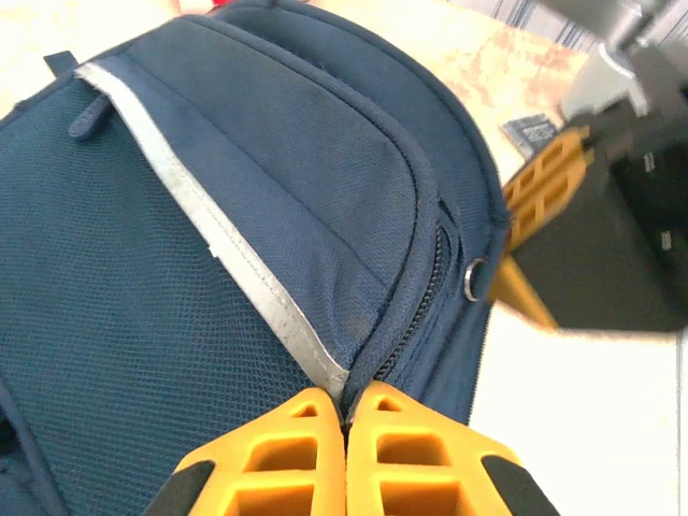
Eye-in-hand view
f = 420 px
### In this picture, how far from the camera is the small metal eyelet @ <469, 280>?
Approximately 5 in

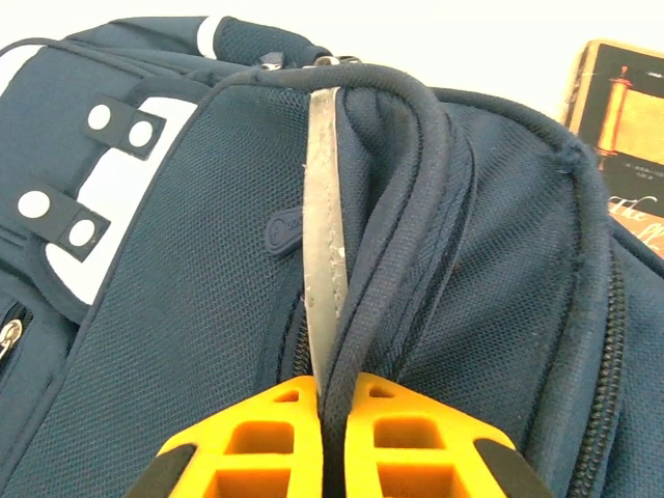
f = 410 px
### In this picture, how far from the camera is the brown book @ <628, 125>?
Approximately 12 in

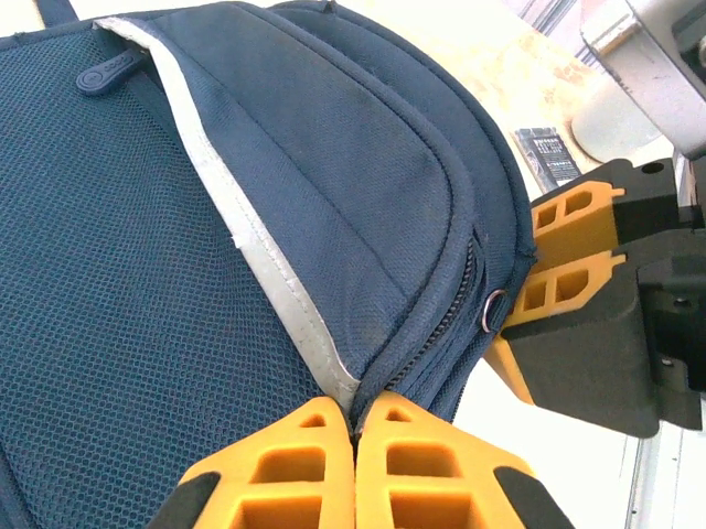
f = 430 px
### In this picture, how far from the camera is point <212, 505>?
Approximately 2 in

